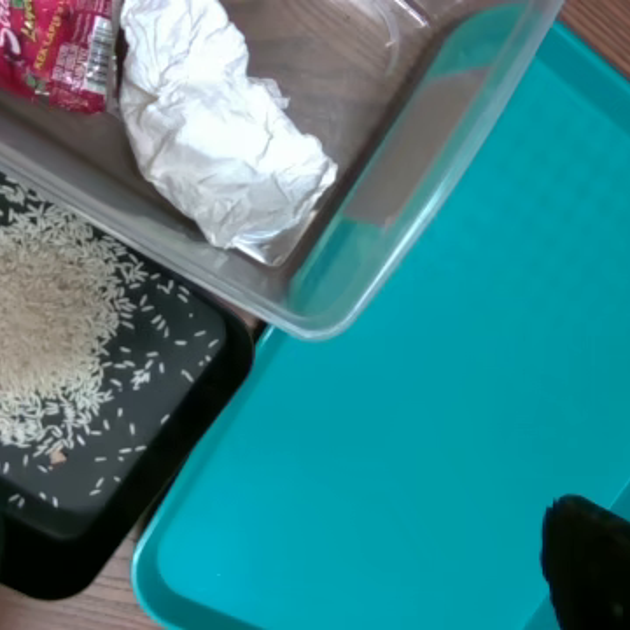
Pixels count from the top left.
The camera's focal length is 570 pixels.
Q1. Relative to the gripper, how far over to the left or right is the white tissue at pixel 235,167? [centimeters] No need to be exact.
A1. 2cm left.

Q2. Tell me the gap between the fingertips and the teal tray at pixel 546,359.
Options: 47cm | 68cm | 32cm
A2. 32cm

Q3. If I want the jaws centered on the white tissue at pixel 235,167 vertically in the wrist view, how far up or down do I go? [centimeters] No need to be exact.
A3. 2cm up.

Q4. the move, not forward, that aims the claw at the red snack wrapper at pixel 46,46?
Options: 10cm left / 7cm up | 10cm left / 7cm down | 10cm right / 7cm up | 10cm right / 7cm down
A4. 10cm left / 7cm up

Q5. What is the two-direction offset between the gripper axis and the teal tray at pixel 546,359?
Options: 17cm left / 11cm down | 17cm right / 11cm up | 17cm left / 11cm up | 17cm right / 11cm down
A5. 17cm right / 11cm down

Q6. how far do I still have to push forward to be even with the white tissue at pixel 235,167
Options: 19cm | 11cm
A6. 19cm

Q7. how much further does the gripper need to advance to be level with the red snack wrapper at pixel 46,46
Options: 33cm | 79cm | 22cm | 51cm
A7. 22cm

